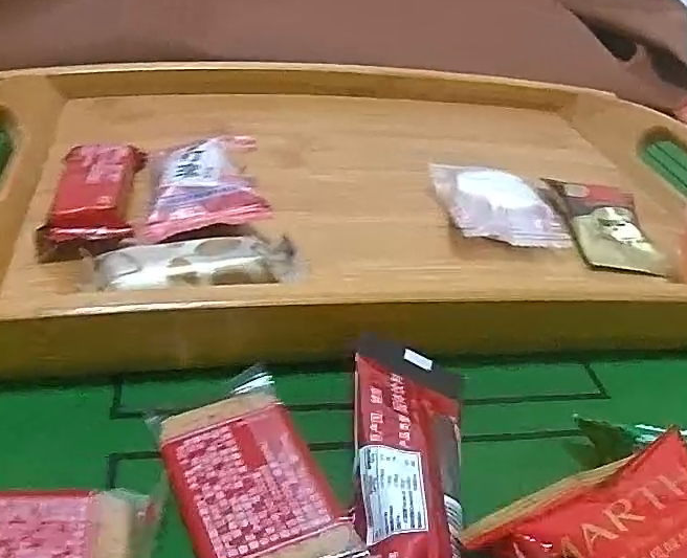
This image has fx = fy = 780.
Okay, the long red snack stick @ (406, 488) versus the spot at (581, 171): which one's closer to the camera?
long red snack stick @ (406, 488)
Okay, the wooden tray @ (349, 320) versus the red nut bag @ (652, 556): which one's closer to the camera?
red nut bag
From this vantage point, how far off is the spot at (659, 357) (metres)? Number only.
0.27
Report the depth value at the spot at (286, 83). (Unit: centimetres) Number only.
44
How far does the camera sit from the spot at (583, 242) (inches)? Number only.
12
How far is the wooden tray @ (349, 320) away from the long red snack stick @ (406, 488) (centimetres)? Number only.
7
